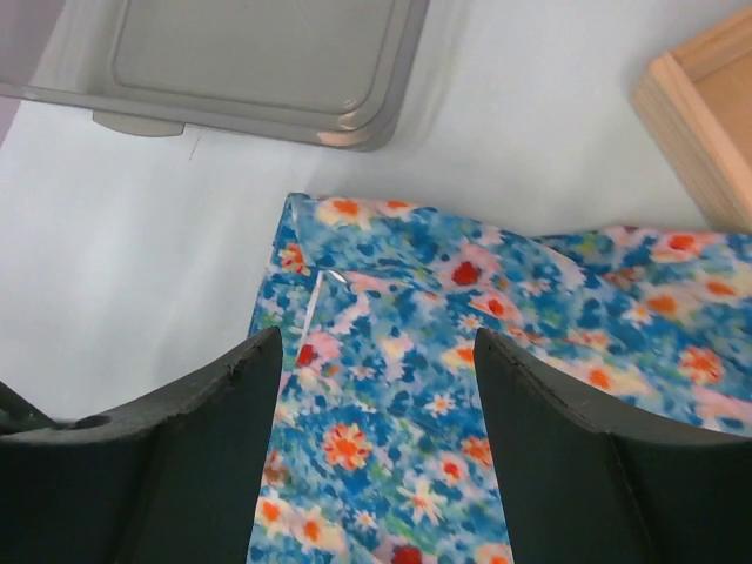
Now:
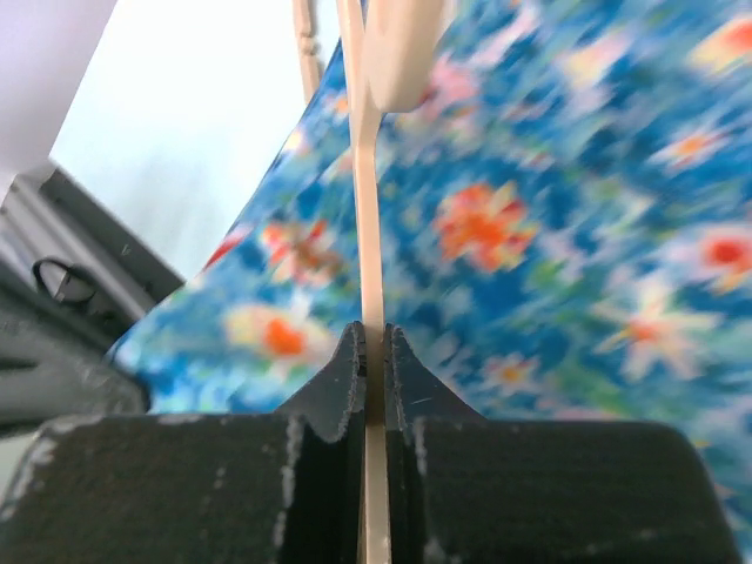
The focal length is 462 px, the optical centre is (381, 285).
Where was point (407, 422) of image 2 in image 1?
on the gripper
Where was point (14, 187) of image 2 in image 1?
out of view
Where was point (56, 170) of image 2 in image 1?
out of view
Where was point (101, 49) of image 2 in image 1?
out of view
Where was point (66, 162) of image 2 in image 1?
out of view
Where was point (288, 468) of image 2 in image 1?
on the gripper
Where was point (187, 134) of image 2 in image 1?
[84, 336]
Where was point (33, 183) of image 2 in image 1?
out of view
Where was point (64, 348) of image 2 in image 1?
out of view
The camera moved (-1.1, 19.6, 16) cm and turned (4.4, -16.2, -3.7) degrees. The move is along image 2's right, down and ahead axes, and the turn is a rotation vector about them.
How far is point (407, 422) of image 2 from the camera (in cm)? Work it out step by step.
Match in image 1: it moves with the camera, so can't triangulate
Depth by eye ≈ 7.5 cm
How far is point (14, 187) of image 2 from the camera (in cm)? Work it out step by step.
Match in image 1: out of view, so can't triangulate
Depth by eye ≈ 51.4 cm
